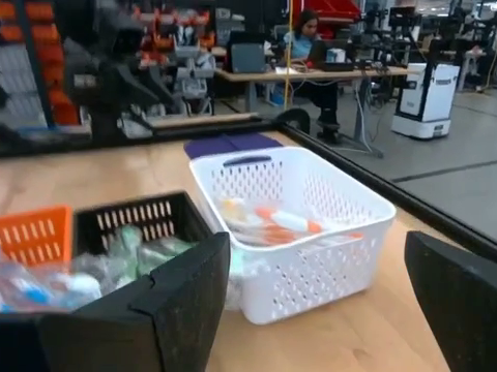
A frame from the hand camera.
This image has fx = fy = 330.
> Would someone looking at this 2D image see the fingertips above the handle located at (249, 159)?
no
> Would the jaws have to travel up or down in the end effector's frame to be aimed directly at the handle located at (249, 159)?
down
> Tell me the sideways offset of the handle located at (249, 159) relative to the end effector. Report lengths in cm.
left 5.4
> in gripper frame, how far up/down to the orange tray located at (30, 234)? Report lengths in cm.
down 9.9
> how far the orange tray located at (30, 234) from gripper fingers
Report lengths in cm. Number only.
33.3
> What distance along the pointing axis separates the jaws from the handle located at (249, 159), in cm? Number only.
29.6
